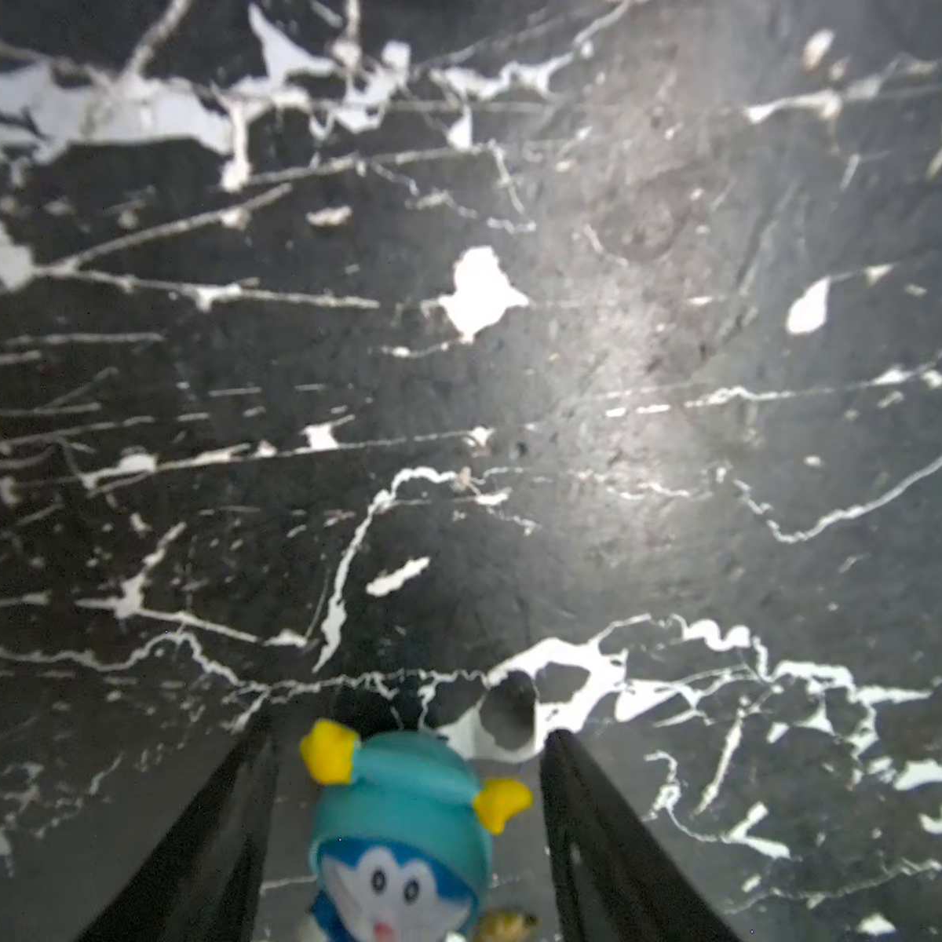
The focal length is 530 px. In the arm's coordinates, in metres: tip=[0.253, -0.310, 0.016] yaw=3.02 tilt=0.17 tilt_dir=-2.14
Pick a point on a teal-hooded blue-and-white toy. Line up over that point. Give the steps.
Teal-hooded blue-and-white toy: pixel (410, 819)
Spot straight below the gripper: (413, 758)
Error right in the image: about -0.002 m
Error up in the image: about 0.007 m (as if seen from straight overhead; perspective puts the point's pixel below the landing spot)
Image right, in the arm's axes = (cos(yaw), sin(yaw)) = (cos(3.02), sin(3.02)) = (-0.993, 0.121)
Image up, in the arm's axes = (-sin(yaw), cos(yaw)) = (-0.121, -0.993)
Move = error right * image right + error up * image up = -0.002 * (-0.993, 0.121) + 0.007 * (-0.121, -0.993) = (0.001, -0.007) m
New position = tip + move = (0.253, -0.310) + (0.001, -0.007) = (0.254, -0.317) m
Length of the move = sqrt(0.001^2 + (-0.007)^2) = 0.007 m
Lined up already (within 0.02 m)? 0.007 < 0.02, so yes
